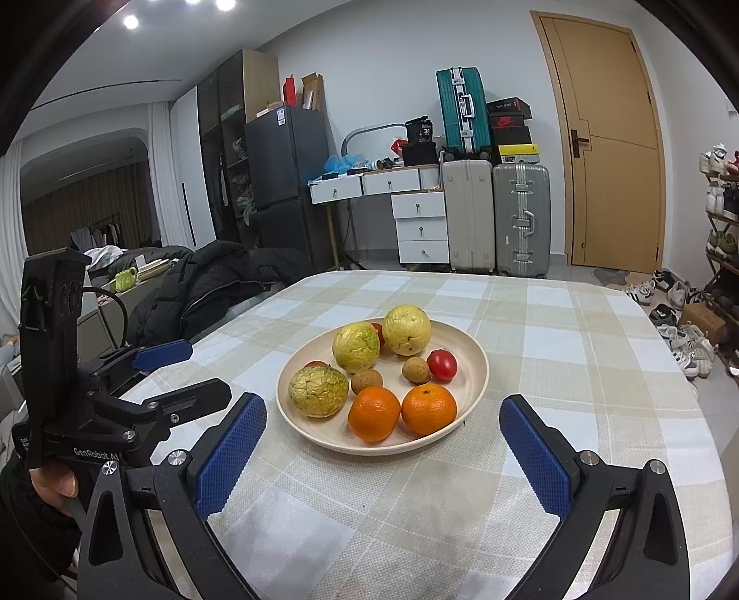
**Tell me whether point <496, 101> is closer to the camera than point <281, 422>.**
No.

**Do you think point <508, 487> or point <421, 86> is closer to the camera?**
point <508, 487>

**If I'm looking through this camera, how far away is point <259, 170> in meters? Leave out the unit.**
2.52

**i need the depth for point <470, 211>
Give it in meters. Leave out the unit.**
2.31

**How far off is point <531, 174> from whoever took this picture in meters? Leave out the unit.**
1.96

